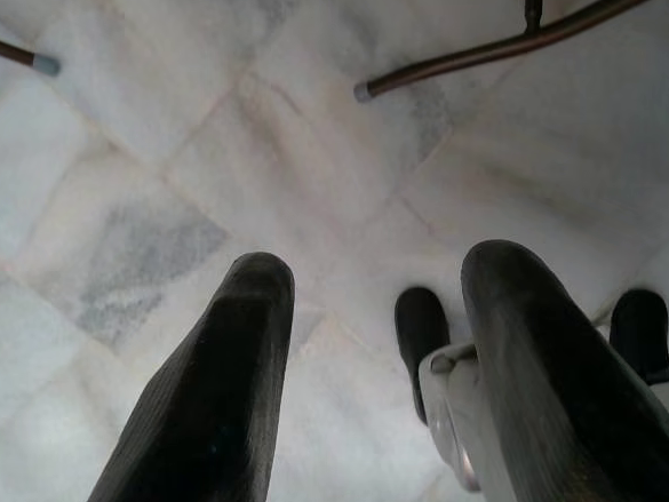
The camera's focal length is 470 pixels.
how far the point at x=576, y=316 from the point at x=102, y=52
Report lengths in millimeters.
~782 mm
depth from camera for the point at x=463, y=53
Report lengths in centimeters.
~53.2 cm
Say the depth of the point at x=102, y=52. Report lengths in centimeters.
~68.7 cm
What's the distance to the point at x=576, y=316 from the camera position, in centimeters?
~7.2 cm
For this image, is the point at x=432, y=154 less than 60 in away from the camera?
yes
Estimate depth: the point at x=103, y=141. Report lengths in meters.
~0.687 m
